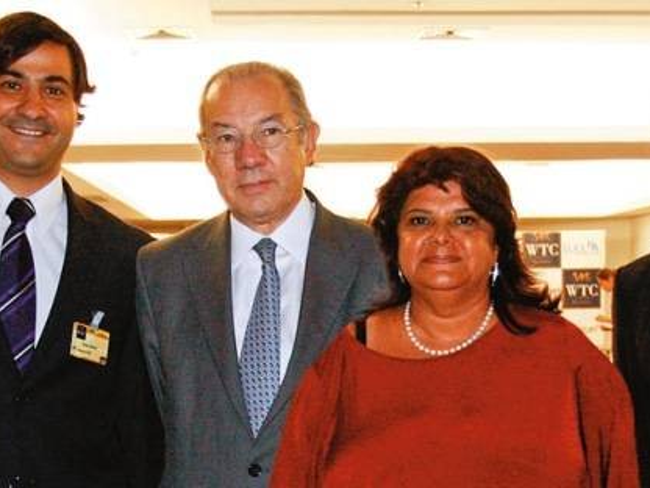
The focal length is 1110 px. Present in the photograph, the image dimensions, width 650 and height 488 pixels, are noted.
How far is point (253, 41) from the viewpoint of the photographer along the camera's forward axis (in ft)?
22.3

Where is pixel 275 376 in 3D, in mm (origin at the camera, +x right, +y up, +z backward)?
(-107, -287, -2421)

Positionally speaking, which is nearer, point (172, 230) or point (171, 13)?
point (171, 13)

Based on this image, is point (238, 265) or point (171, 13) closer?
point (238, 265)

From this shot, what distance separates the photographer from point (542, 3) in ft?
19.8

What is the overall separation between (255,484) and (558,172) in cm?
1312

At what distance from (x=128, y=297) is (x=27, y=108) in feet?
1.61

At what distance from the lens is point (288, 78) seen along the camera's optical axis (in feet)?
8.59

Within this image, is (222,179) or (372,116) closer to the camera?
(222,179)

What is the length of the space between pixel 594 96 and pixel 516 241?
639 centimetres

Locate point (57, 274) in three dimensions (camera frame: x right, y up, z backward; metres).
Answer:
(-0.60, -0.07, -2.44)

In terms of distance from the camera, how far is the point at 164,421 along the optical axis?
252cm

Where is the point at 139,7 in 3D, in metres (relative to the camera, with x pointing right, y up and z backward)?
(-0.96, 1.23, -5.73)

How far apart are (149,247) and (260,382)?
448 millimetres

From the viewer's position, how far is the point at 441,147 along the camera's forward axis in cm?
222

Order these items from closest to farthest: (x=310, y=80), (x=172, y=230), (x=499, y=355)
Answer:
(x=499, y=355) < (x=310, y=80) < (x=172, y=230)

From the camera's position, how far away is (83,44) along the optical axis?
6735mm

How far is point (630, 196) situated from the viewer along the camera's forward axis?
15.7 m

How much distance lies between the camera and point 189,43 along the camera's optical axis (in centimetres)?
675

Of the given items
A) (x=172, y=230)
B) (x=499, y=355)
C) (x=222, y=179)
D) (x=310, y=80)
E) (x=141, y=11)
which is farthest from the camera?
(x=172, y=230)

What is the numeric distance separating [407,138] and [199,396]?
587 cm

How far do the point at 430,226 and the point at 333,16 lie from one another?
421cm

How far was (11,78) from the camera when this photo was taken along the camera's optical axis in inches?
98.0
